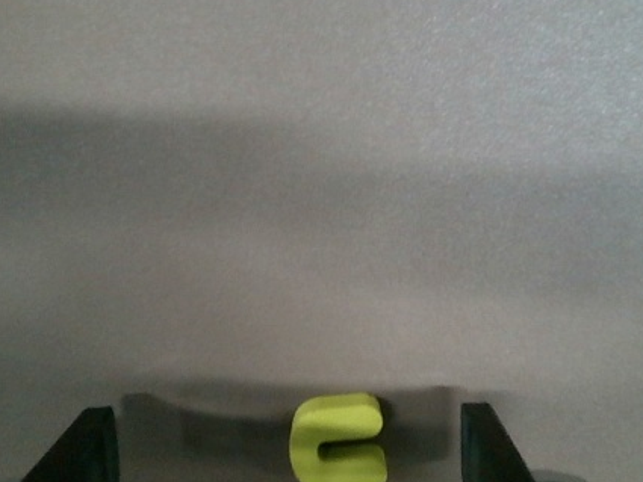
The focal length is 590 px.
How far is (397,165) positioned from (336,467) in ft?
0.257

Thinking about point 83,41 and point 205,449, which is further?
point 205,449

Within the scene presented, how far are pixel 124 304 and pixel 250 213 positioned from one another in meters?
0.041

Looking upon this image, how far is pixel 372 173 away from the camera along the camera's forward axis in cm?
14.5

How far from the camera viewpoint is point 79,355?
15.6 centimetres

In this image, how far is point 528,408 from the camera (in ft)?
0.512

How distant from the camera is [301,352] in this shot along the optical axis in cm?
15.4

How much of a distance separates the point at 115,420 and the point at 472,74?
0.423 ft

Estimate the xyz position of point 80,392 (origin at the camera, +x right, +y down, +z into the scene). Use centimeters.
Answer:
(-6.4, 4.0, 15.8)

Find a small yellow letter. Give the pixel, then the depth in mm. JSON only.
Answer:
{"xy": [339, 443], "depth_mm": 158}

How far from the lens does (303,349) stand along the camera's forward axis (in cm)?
15.4

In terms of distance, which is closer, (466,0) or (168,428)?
(466,0)

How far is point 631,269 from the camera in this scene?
0.485 ft

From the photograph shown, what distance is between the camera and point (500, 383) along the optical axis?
0.155m

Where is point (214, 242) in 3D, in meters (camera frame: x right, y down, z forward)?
(-0.027, 0.000, 0.149)

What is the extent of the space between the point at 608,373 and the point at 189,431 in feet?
0.365

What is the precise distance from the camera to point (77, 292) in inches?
6.01
